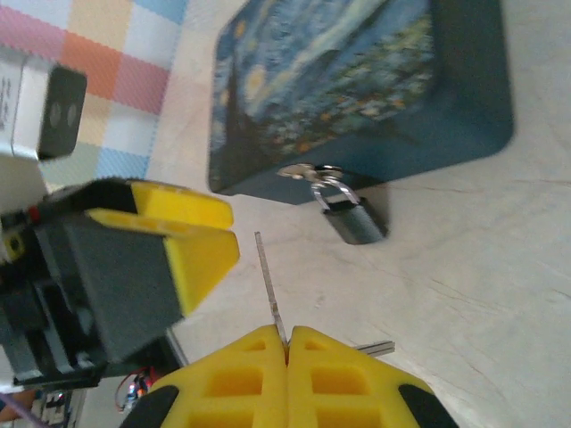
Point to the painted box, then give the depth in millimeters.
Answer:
(357, 80), 145 millimeters

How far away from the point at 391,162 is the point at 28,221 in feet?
0.575

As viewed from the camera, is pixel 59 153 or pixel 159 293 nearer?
pixel 159 293

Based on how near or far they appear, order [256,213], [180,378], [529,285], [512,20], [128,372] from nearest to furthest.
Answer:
[180,378], [529,285], [512,20], [256,213], [128,372]

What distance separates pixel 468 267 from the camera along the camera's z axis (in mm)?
171

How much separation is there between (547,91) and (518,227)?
2.43 inches

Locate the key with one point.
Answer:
(270, 285)

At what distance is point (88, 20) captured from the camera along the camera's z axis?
588 mm

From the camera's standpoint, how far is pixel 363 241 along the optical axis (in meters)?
0.210

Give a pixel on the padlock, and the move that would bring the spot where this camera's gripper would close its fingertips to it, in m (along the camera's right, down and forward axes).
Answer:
(355, 221), offset (0.041, -0.031, 0.110)

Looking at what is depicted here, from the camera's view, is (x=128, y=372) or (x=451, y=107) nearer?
(x=451, y=107)

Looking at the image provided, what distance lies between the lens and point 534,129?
15.6 cm

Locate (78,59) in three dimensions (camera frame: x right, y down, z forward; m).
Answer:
(-0.350, -0.268, 0.597)

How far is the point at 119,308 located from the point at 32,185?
9.6cm

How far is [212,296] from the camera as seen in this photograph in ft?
1.233

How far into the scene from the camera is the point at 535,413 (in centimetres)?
14.2

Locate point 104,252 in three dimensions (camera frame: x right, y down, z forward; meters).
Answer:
(-0.066, 0.014, 0.130)

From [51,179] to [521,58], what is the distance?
2.317 ft

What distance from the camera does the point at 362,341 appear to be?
0.214m

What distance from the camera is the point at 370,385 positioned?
0.064 metres
